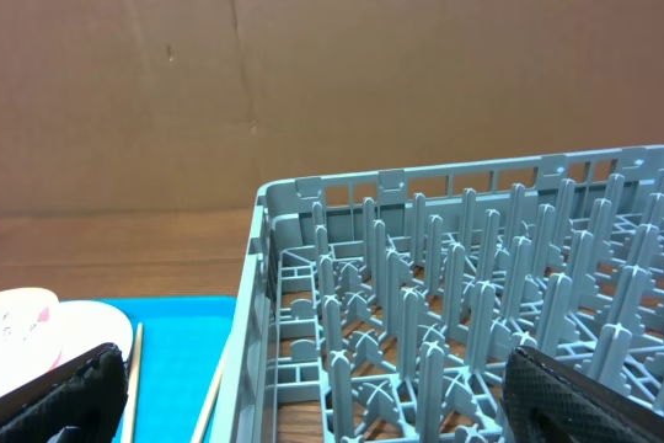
TCP lateral offset to the teal tray near (187, 321):
Left by 128 millimetres.
the grey dish rack near (480, 271) lateral position vs fingertips:
Right by 160 millimetres.
remaining stroke from fingertips to the grey dish rack near (480, 271):
262 millimetres.
fingers to the teal tray near (187, 321) forward along the gripper's axis:
247 millimetres.
